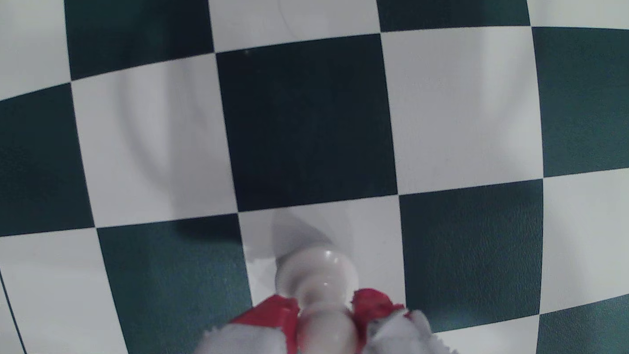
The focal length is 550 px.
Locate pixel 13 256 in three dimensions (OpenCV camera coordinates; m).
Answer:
(-0.083, 0.021, 0.130)

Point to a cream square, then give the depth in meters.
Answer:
(373, 247), 0.128 meters

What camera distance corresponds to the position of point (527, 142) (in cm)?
12.2

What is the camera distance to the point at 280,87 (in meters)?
0.120

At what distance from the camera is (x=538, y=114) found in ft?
0.396

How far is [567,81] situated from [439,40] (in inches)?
1.36

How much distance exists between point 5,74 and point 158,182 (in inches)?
2.08

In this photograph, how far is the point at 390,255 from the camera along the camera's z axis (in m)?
0.128

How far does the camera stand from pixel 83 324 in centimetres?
13.3

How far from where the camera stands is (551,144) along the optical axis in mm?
122

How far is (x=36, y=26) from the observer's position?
11.7 cm

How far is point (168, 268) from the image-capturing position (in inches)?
5.09

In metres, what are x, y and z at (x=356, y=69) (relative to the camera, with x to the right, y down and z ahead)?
(0.009, -0.024, 0.119)

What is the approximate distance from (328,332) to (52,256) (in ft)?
0.256
